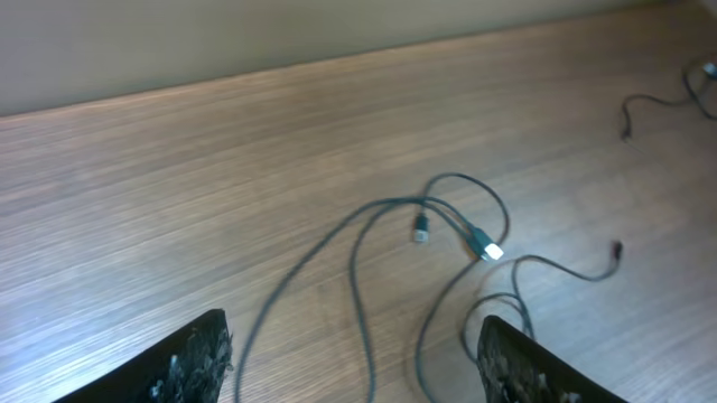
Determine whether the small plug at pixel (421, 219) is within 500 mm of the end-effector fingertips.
Yes.
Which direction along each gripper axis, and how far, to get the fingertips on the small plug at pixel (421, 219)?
75 mm to the right, 138 mm down, 310 mm forward.
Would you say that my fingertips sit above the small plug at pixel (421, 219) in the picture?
No.
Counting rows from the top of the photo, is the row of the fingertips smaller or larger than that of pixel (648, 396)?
Smaller.
